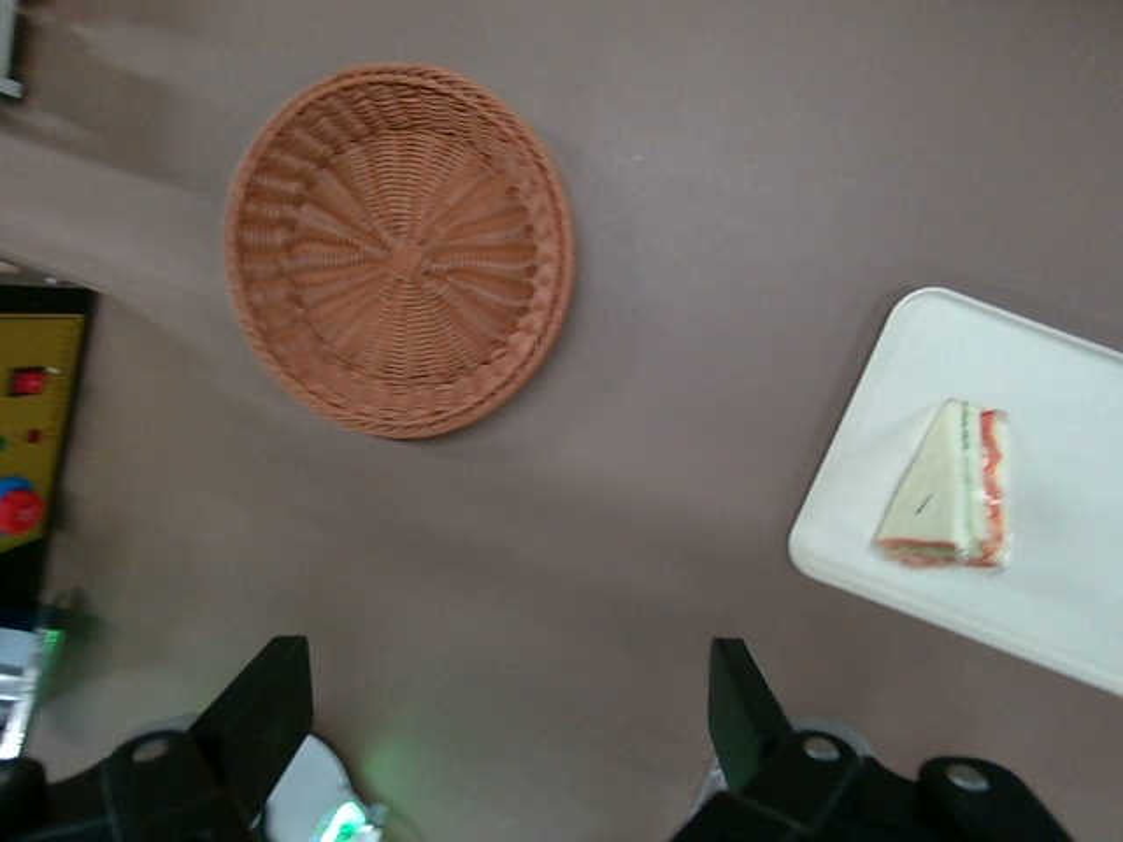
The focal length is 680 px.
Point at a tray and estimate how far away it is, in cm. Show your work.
Pixel: (1071, 509)
Edge pixels: (950, 629), (1064, 334)
Apparent size = sqrt((1064 - 950)^2 + (629 - 334)^2) = 316 px
Real size: about 26.7 cm
Depth = focal length * real size / apparent size = 680 * 26.7 / 316 = 57.5 cm
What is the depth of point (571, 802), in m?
0.672
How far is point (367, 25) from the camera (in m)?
0.570
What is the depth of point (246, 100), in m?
0.592
